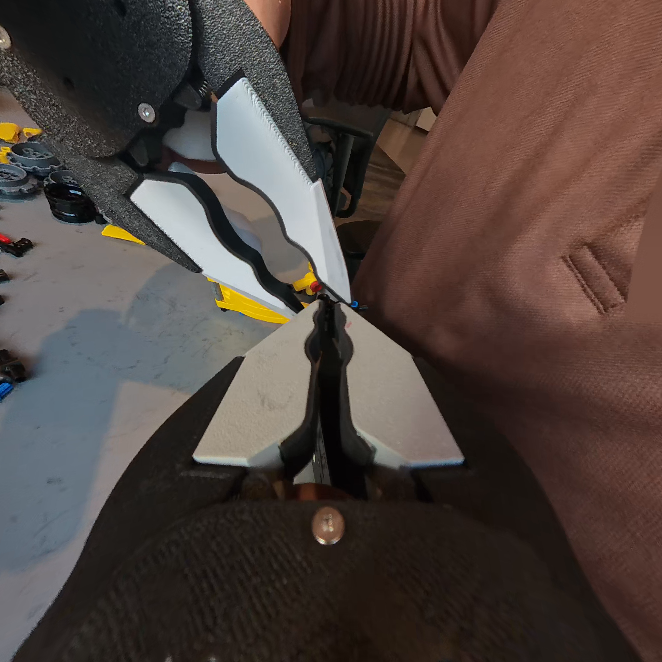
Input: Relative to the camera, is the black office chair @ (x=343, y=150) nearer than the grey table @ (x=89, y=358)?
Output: no
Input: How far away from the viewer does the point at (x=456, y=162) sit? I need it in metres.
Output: Maybe 0.175 metres.
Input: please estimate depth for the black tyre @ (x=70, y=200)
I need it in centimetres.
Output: The black tyre @ (x=70, y=200) sits about 23.5 centimetres away.
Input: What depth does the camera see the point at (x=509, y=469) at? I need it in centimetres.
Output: Around 6.2 centimetres.
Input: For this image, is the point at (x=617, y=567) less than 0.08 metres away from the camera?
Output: no
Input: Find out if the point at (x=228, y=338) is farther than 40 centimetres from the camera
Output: no
